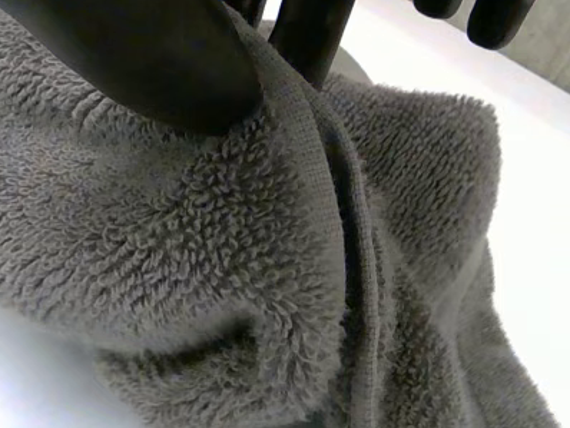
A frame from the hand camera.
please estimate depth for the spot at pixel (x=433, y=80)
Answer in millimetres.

approx. 536 mm

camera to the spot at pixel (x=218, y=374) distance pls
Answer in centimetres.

approx. 12.8 cm

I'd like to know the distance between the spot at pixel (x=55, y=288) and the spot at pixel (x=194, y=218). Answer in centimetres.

approx. 3.9 cm

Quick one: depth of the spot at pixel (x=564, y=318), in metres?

approx. 0.298 m

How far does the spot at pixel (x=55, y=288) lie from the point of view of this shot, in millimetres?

approx. 127 mm

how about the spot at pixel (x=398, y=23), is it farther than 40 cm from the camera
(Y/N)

Y

